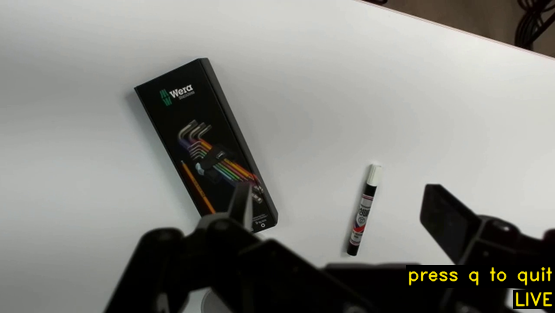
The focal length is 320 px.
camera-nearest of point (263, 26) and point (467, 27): Point (263, 26)
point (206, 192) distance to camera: 0.438 m
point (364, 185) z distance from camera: 0.459 m
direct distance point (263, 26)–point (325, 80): 0.104 m
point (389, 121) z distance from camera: 0.431 m
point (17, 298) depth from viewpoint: 0.547 m
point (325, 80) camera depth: 0.420 m
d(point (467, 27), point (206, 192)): 1.092 m
